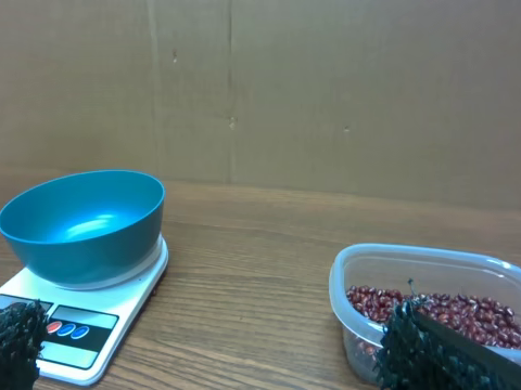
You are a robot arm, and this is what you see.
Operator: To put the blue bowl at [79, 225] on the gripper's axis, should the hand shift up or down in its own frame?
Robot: Down.
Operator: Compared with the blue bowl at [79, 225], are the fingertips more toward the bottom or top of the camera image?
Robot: Bottom.
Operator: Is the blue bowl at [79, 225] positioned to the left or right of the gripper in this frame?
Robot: Left.
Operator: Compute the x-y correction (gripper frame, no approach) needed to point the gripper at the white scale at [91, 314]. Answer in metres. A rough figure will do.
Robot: Left by 0.12m, down by 0.17m.
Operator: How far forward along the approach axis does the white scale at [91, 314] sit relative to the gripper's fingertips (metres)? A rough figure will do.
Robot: 0.18m.
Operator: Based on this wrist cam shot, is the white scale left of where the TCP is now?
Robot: Yes.
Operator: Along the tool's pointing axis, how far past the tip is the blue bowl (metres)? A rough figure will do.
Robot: 0.31m.
